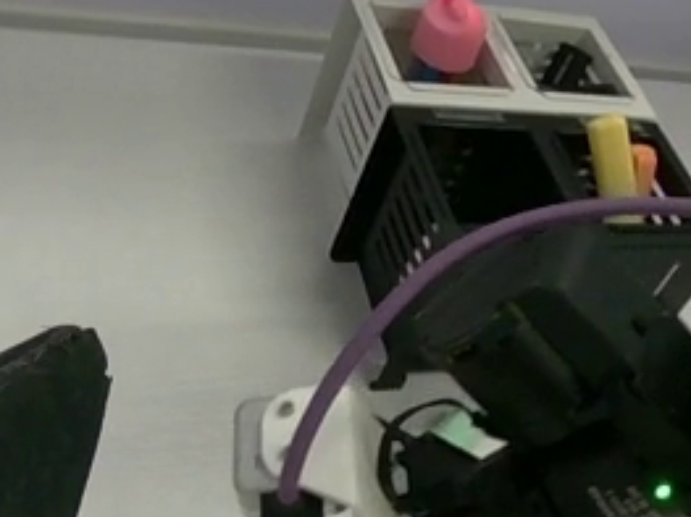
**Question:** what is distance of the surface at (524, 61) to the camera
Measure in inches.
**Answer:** 27.7

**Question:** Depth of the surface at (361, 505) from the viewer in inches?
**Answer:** 14.4

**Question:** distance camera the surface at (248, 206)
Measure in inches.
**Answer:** 26.5

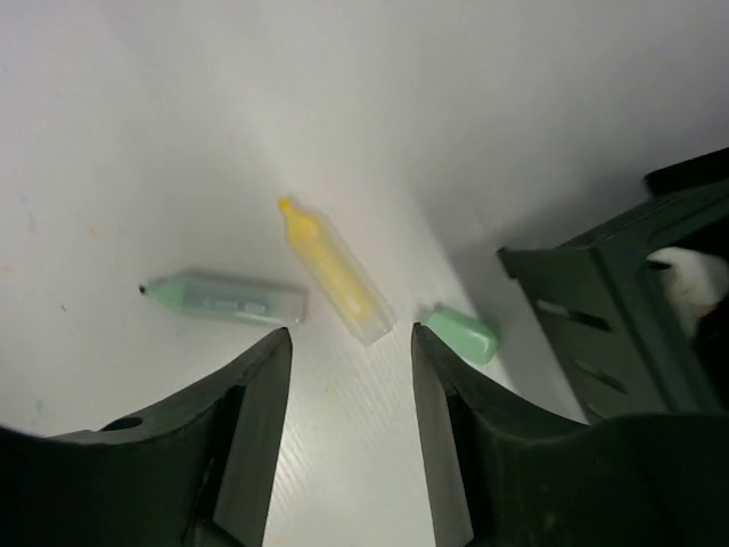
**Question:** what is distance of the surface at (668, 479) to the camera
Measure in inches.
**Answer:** 1.2

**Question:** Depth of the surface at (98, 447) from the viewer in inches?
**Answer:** 1.7

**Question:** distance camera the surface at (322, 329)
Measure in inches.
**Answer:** 11.1

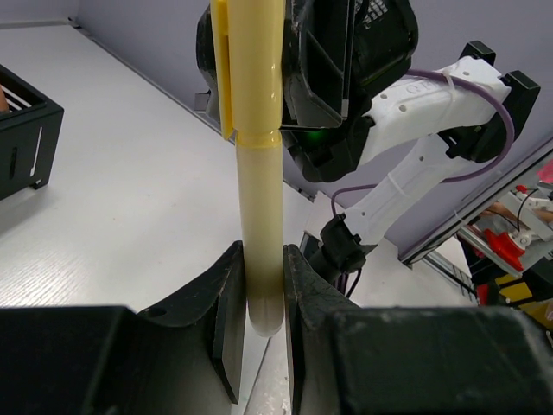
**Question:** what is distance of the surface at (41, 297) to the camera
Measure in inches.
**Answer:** 14.4

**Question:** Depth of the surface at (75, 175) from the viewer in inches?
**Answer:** 19.6

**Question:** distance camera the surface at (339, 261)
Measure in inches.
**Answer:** 22.3

